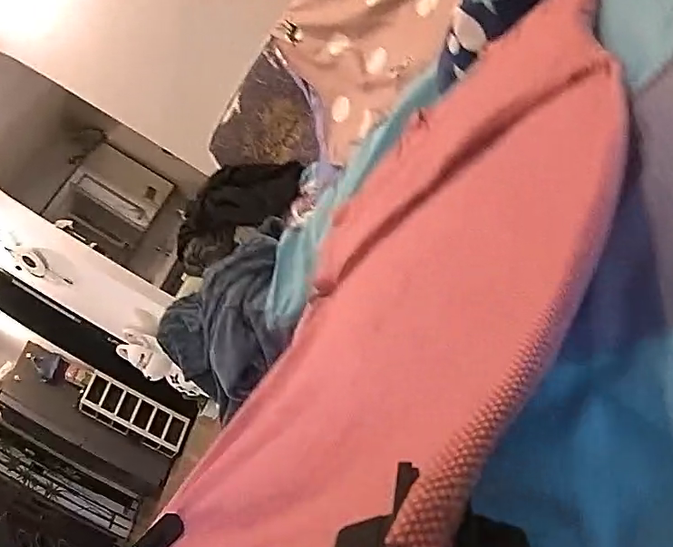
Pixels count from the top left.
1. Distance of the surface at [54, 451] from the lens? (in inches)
175.0 in
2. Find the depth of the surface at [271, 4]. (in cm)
157.7 cm
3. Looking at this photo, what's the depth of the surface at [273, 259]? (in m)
1.277 m
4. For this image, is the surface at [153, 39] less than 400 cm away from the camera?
yes
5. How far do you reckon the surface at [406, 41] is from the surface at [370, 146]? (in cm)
32.3 cm
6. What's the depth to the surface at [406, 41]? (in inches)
45.6 in
